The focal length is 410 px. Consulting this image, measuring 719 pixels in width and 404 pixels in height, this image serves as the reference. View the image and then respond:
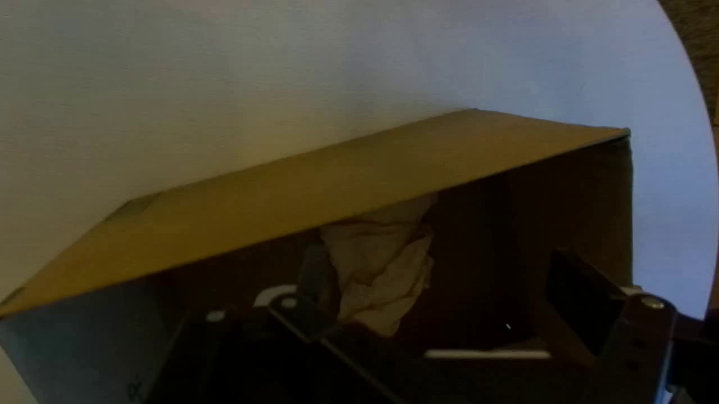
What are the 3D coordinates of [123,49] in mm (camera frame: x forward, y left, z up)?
(458, 264, 172)

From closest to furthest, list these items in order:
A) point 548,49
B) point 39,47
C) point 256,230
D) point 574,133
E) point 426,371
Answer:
point 426,371 → point 256,230 → point 574,133 → point 39,47 → point 548,49

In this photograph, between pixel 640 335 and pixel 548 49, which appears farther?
pixel 548 49

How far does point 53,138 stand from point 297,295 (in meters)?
0.494

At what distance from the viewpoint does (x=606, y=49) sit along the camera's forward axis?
557 millimetres

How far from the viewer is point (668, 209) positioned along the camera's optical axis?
25.79 inches

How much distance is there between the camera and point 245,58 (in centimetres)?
48.2

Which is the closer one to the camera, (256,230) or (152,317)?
(256,230)

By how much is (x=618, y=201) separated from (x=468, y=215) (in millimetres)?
241

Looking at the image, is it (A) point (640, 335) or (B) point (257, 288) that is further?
(B) point (257, 288)

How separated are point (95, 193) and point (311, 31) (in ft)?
1.067

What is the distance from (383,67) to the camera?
0.511 m

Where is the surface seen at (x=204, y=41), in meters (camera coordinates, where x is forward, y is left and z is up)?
(0.470, 0.179, 0.186)

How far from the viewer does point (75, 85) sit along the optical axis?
459 mm

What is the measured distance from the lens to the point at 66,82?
1.498 feet

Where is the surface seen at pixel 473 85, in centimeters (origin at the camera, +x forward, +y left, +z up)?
(54.2, -14.8, 15.6)

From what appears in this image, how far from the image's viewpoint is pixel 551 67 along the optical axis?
0.552 metres

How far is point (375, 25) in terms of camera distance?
0.495 metres

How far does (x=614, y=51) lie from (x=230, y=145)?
20.68 inches

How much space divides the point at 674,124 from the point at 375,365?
0.718 m

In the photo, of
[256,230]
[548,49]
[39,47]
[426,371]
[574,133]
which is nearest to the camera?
[426,371]

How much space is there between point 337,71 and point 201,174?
21.2 cm

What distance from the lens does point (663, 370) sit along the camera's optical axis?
0.278 feet
